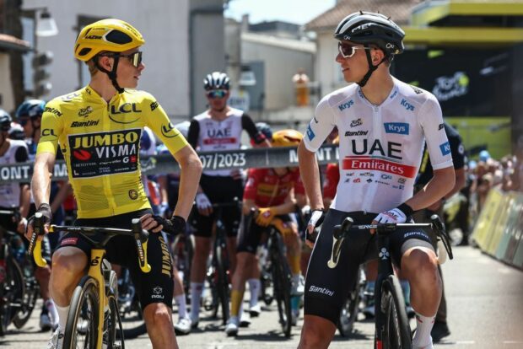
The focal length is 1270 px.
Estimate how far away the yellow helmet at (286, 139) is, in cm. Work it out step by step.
Edges: (271, 138), (302, 137)
True size: about 30.3 cm
Size in the image = sqrt((302 - 271)^2 + (138 - 137)^2) = 31 px
Distance from the camera = focal length * true size / size in the image = 1270 * 30.3 / 31 = 1241.3 cm
